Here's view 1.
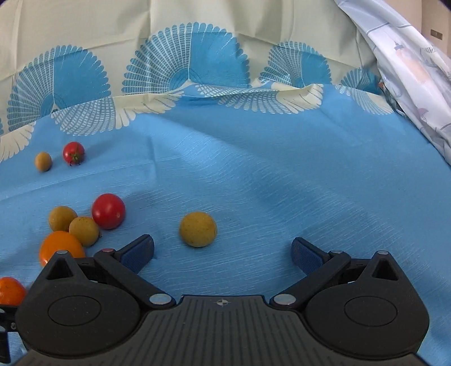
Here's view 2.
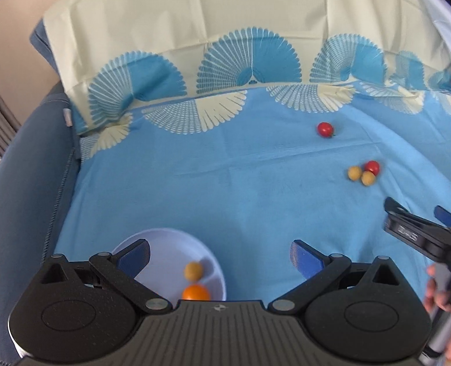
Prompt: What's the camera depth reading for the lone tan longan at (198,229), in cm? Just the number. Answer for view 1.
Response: 13.6

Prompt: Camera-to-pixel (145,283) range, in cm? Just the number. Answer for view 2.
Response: 27.5

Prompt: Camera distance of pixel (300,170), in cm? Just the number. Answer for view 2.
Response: 36.2

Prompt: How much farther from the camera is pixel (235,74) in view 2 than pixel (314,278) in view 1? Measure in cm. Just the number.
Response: 41.0

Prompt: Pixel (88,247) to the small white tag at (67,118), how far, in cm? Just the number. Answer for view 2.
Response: 35.0

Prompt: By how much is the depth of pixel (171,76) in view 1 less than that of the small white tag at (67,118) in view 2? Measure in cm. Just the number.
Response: 6.1

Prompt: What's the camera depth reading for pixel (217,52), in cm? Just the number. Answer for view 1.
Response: 35.5

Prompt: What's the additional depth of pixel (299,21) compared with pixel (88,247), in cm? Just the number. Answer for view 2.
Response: 7.6

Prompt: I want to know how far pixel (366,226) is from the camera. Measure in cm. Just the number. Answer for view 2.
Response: 28.2

